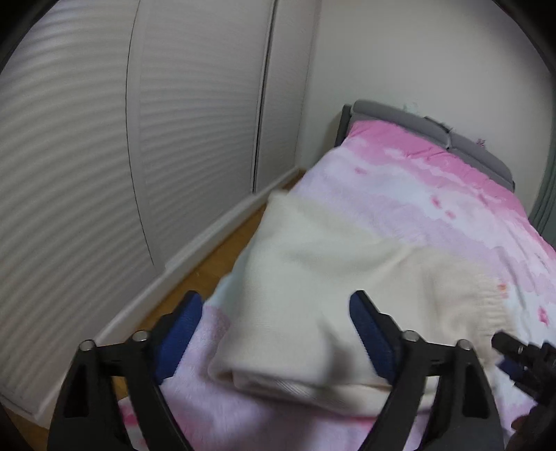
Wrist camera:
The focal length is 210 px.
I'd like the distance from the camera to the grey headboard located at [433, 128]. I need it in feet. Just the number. 4.1
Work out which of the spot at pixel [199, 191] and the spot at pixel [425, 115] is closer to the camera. spot at pixel [199, 191]
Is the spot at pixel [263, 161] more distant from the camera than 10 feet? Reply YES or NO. NO
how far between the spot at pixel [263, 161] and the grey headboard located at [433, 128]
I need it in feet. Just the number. 4.9
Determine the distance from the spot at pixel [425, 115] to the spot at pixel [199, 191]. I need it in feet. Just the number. 6.6
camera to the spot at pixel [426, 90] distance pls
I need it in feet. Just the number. 4.1
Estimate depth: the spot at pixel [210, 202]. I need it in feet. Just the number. 3.3
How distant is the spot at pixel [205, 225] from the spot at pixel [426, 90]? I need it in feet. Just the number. 7.2
